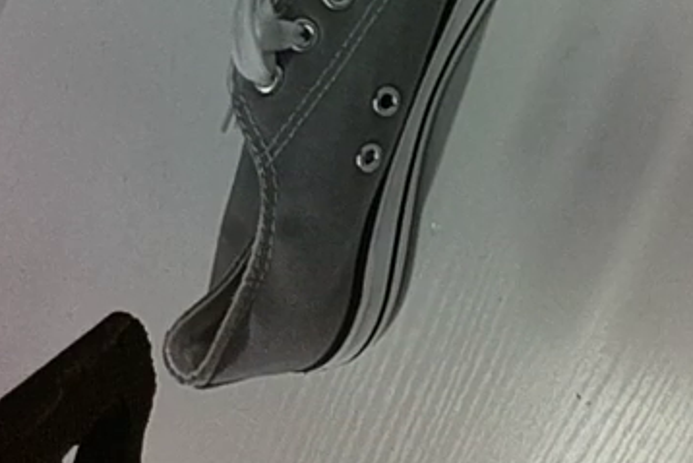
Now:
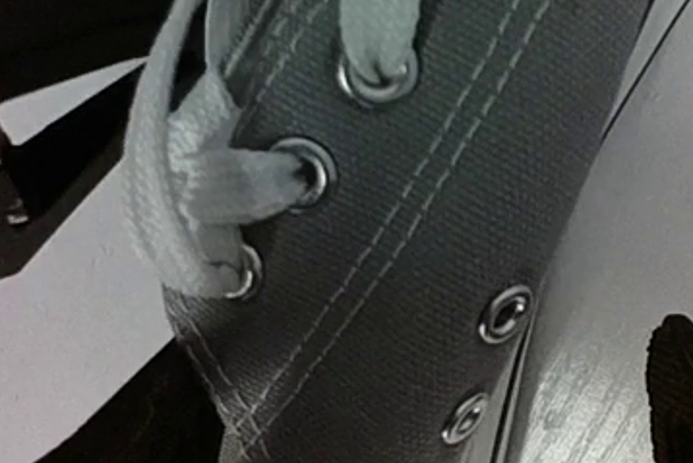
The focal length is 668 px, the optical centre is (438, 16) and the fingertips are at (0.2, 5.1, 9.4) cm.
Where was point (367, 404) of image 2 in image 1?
[321, 143]
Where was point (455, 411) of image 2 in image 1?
[361, 148]
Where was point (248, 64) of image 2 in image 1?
out of view
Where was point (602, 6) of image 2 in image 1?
out of view
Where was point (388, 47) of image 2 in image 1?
out of view
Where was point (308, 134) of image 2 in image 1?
[309, 17]
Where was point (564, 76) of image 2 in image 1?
out of view
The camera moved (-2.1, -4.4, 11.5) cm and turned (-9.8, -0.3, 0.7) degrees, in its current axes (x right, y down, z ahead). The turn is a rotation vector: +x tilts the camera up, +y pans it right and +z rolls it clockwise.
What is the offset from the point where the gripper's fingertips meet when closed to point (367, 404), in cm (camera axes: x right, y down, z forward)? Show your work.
Same point in image 1: (321, 143)
Lens distortion: too large to triangulate
Depth by eye ~ 7.9 cm
Right of the camera ~ -1.0 cm
Down from the camera ~ 5.2 cm
Offset = (right, down, depth) - fingertips = (-1.0, 5.2, 7.9) - (0.2, 5.1, 9.4) = (-1.2, 0.1, -1.5) cm
Between the fingers? yes
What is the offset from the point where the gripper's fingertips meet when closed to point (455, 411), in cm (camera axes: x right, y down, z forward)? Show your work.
Same point in image 1: (361, 148)
Lens distortion: too large to triangulate
Depth by eye ~ 8.6 cm
Right of the camera ~ 0.2 cm
Down from the camera ~ 5.7 cm
Offset = (right, down, depth) - fingertips = (0.2, 5.7, 8.6) - (0.2, 5.1, 9.4) = (0.0, 0.6, -0.8) cm
Between the fingers? yes
